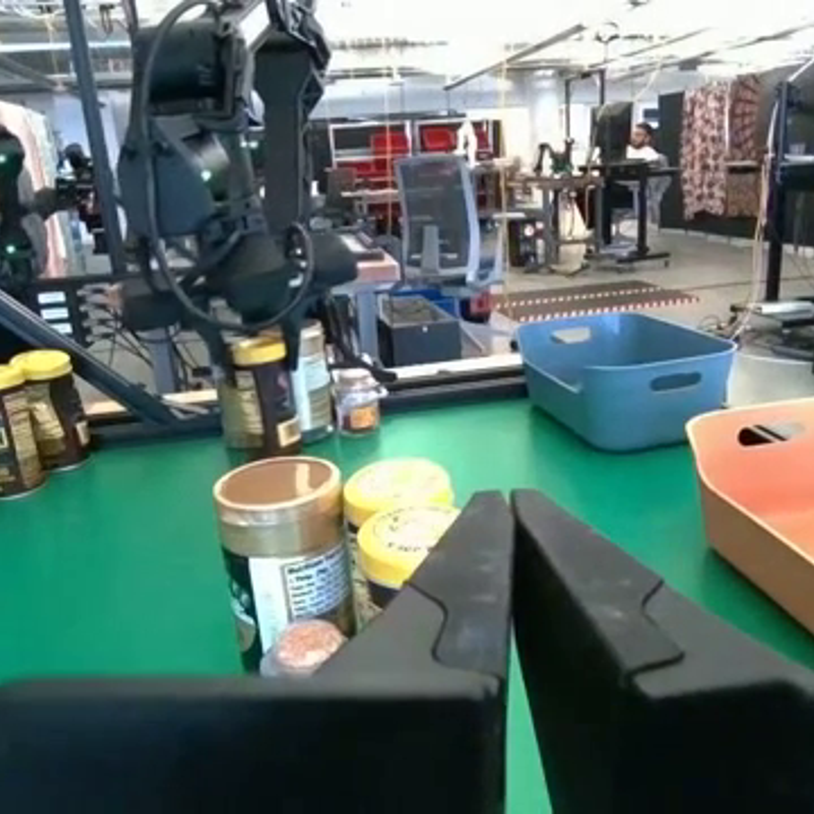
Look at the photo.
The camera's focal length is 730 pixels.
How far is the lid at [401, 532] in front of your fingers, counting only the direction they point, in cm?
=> 16.6 cm
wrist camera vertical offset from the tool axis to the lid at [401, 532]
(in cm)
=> down by 9.7 cm
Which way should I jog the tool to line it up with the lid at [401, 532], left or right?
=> left
